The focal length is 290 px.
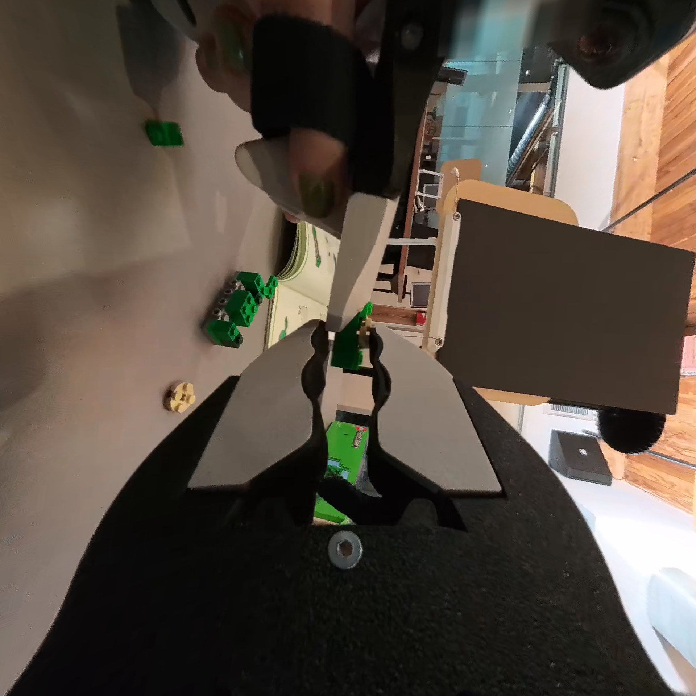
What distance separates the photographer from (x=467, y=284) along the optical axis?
0.449 metres

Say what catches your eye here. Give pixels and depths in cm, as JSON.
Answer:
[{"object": "tan round plate", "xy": [366, 331], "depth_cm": 12.8}]

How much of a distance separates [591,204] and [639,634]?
419.2cm

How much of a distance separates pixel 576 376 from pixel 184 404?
56.1 cm

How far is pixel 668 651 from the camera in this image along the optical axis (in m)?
2.108

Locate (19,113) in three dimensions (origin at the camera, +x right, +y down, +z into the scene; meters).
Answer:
(-0.090, -0.064, 0.079)

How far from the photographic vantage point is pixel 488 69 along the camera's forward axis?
13.059 ft

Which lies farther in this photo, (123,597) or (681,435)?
(681,435)

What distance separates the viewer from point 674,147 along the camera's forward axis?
3.198 meters

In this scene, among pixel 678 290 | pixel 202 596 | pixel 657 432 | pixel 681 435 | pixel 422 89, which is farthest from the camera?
pixel 681 435

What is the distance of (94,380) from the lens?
10.9cm

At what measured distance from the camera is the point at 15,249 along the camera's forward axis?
0.083 m

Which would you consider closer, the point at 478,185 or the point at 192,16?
the point at 192,16

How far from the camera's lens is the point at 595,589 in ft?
0.158

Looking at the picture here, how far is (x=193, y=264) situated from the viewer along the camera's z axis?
0.151 meters

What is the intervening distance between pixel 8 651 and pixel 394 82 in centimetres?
20.7

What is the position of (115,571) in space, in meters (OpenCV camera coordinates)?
(-0.040, 0.038, 0.050)

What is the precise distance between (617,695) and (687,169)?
4900mm
